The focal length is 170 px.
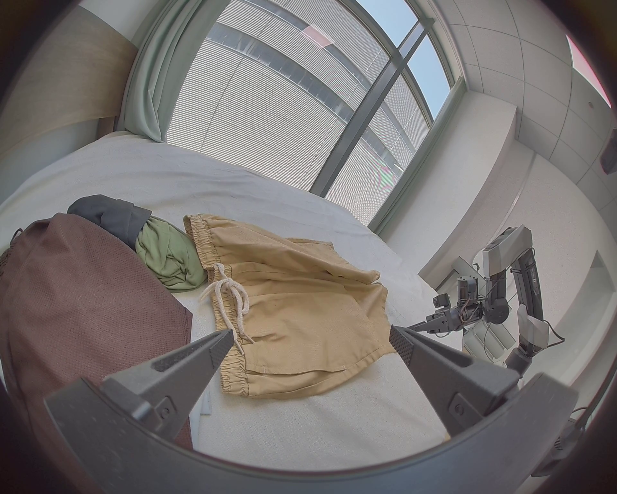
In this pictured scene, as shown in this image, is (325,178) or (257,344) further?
(325,178)

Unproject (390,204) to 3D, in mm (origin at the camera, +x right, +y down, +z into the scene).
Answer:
(1021, -541, 1895)

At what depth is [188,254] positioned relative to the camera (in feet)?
0.71

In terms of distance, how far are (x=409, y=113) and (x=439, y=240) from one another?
1477 mm

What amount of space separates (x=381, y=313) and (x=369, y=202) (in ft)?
5.68

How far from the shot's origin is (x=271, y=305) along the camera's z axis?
0.840ft

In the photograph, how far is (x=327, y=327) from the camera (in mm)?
281

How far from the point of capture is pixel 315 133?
3.957 ft

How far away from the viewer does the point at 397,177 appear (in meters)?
1.86

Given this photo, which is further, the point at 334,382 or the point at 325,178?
the point at 325,178

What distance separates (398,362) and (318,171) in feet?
5.00

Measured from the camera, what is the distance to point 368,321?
0.32 meters

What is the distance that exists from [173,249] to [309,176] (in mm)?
1434

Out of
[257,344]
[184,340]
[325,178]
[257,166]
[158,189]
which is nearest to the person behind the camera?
[184,340]

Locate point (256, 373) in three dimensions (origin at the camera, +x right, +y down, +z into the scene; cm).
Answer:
(-6.1, 14.9, 16.3)

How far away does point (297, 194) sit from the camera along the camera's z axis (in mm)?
1058

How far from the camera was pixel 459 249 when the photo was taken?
1786 millimetres

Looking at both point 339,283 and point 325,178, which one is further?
point 325,178

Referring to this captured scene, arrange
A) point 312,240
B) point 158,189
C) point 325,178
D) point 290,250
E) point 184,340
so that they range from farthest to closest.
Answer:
point 325,178 > point 312,240 > point 158,189 > point 290,250 > point 184,340

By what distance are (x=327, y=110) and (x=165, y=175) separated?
1283mm

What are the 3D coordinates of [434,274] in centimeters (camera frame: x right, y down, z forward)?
(183.2, 38.7, 202.6)

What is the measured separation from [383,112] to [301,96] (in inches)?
33.34

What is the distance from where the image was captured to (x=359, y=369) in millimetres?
227
